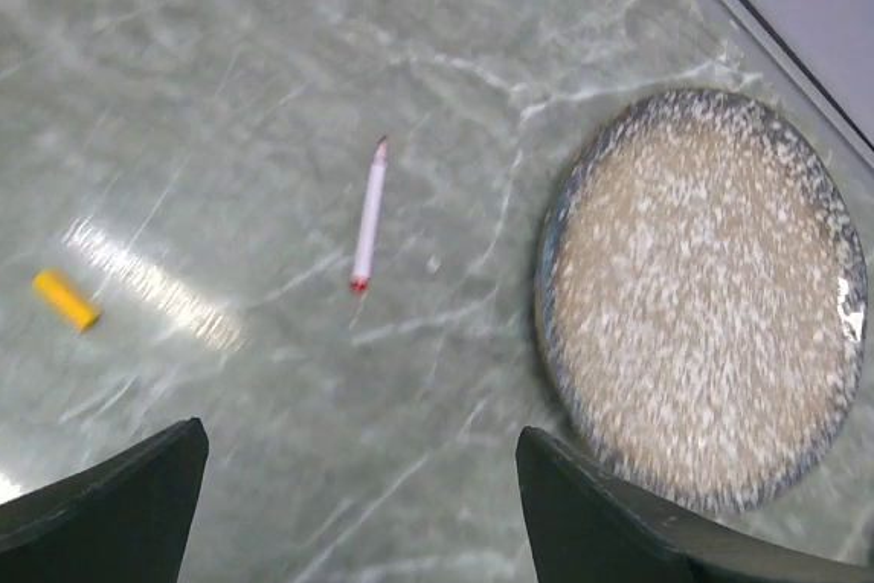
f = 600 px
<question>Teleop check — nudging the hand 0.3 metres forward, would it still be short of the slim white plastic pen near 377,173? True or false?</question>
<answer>False.</answer>
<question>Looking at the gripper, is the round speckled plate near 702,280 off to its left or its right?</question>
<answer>Right, as far as I can tell.</answer>
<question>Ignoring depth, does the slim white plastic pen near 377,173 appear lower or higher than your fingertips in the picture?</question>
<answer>In the picture, the slim white plastic pen near 377,173 appears higher than the fingertips.</answer>
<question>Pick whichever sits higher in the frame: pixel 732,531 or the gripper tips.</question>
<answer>The gripper tips are higher in the frame.</answer>
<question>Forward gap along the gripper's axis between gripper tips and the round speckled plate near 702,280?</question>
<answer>0.218 metres or so.</answer>
